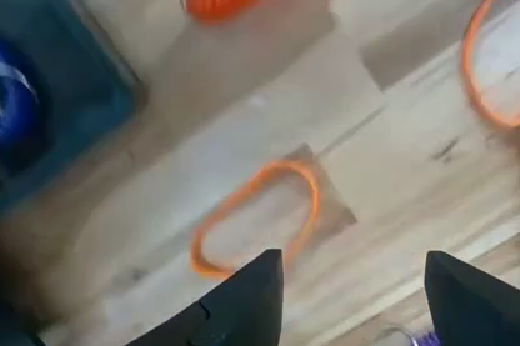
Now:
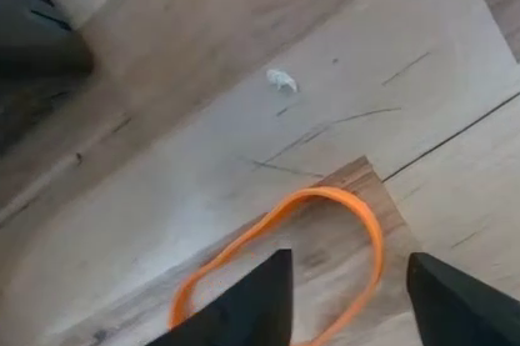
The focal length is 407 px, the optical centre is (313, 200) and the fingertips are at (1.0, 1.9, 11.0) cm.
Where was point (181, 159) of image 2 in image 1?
[198, 152]
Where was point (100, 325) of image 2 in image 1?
[137, 267]
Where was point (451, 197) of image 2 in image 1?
[355, 165]
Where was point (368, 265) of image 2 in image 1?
[311, 209]
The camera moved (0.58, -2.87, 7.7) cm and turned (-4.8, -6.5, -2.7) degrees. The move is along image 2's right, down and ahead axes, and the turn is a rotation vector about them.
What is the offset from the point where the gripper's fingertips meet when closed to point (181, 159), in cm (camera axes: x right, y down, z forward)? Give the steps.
In image 1: (198, 152)
Lens distortion: small
With the camera's turn undone = (198, 152) rotated by (4.8, 6.5, 2.7) degrees = (248, 114)
Shift in x = 248 − 181 = 67 px
Pixels from centre = 248 − 313 = -65 px
Depth = (focal length × move right − pixels from centre × move ahead) / shift = (407 × 0.58 − (-65) × 7.7) / 67 = (236.06 − (-500.5)) / 67 = 736.56 / 67 = 11.0 cm
Right of the camera = (x − centre x) × depth / focal length = (181 − 313) × 11.0 / 407 = -3.6 cm
Down from the camera = (y − centre y) × depth / focal length = (159 − 200) × 11.0 / 407 = -1.1 cm
From the fingertips = (right, down, depth) − fingertips = (-3.6, -1.1, 11.0) − (1.0, 1.9, 11.0) = (-4.6, -3.0, 0.0) cm
Is that point where the fingertips would close? no
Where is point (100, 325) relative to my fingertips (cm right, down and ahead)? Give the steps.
In image 1: (137, 267)
Lens distortion: small
With the camera's turn undone = (137, 267) rotated by (4.8, 6.5, 2.7) degrees = (189, 223)
Shift in y = 223 − 325 = -102 px
Pixels from centre = 223 − 200 = 23 px
Depth = (focal length × move down − pixels from centre × move ahead) / shift = (407 × (-2.87) − 23 × 7.7) / (-102) = (-1168.09 − 177.1) / (-102) = -1345.19 / (-102) = 13.2 cm
Right of the camera = (x − centre x) × depth / focal length = (100 − 313) × 13.2 / 407 = -6.9 cm
Down from the camera = (y − centre y) × depth / focal length = (325 − 200) × 13.2 / 407 = 4.1 cm
From the fingertips = (right, down, depth) − fingertips = (-6.9, 4.1, 13.2) − (1.0, 1.9, 11.0) = (-7.9, 2.2, 2.2) cm
Is that point where the fingertips would close? no
